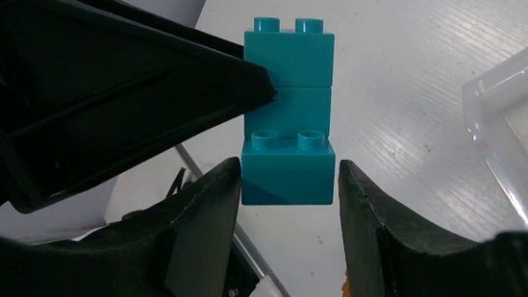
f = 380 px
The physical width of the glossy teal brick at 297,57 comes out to 0.7 inches.
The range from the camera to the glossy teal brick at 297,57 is 5.2 inches.
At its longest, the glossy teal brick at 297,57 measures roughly 1.2 inches.
